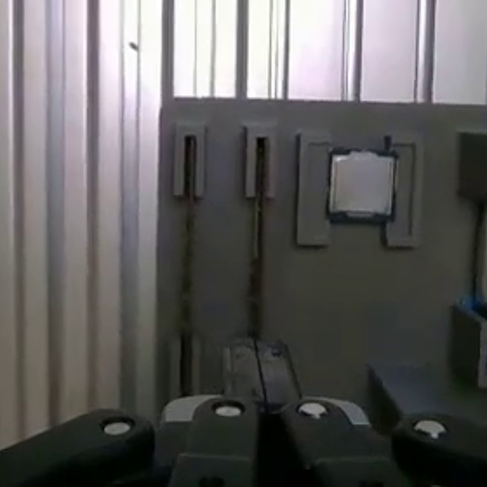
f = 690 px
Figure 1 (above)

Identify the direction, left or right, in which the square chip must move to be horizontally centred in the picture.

left

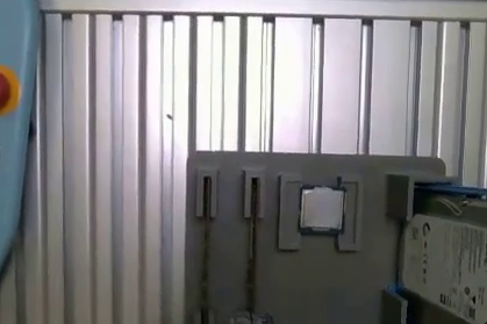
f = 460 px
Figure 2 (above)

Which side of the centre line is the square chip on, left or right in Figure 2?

right

